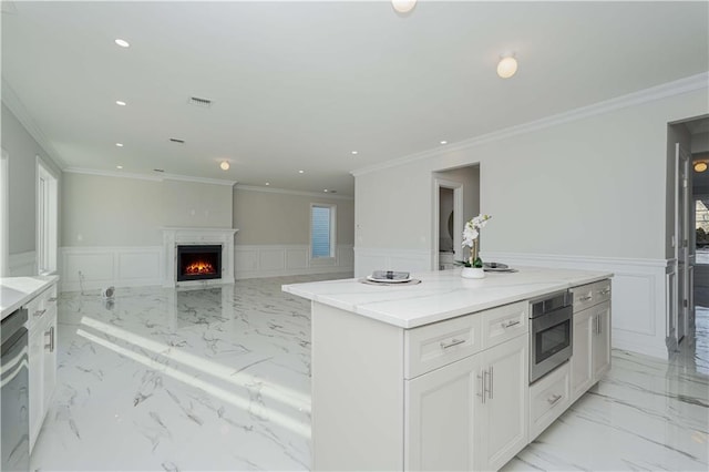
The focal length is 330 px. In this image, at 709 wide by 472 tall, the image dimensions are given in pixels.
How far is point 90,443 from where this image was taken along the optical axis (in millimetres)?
1866

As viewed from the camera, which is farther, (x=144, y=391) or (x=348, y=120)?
(x=348, y=120)

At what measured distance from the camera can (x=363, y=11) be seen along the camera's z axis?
210 centimetres

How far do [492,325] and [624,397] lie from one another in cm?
182

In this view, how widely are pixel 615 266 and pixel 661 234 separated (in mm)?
504

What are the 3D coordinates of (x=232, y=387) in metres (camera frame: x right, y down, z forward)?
(-0.95, 1.17, 2.55)

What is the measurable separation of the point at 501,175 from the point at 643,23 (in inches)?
93.6

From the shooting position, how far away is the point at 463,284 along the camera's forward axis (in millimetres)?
1934

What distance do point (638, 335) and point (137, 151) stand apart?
7246 mm

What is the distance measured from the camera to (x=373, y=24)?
7.30ft

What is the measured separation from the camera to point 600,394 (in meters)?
2.45

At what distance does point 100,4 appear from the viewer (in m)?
2.04

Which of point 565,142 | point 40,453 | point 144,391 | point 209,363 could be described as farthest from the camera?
point 565,142

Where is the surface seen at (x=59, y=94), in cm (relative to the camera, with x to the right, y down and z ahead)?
(-295, -141, 329)

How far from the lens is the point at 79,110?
12.1 feet

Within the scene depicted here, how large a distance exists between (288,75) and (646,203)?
12.2 ft

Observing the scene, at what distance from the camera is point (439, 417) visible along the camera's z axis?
49.0 inches

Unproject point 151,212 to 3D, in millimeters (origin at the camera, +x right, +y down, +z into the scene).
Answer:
(-4638, -543, 7508)

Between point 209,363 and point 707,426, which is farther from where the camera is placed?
point 209,363

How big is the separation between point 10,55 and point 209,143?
8.11 ft

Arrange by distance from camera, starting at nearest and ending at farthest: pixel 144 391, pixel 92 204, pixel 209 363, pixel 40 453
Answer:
pixel 40 453
pixel 144 391
pixel 209 363
pixel 92 204

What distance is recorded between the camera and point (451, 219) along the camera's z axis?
677 cm

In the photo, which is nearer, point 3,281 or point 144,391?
point 3,281
